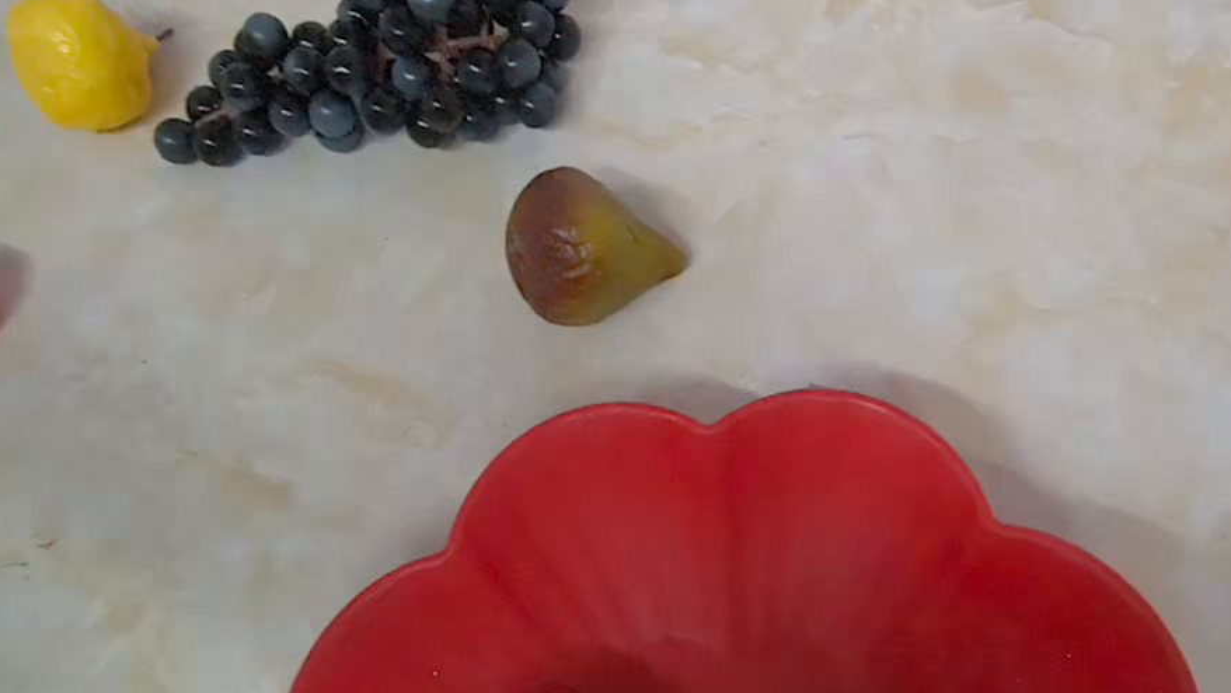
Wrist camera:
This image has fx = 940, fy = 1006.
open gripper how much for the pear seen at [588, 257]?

53 mm

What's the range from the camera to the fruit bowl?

306 mm

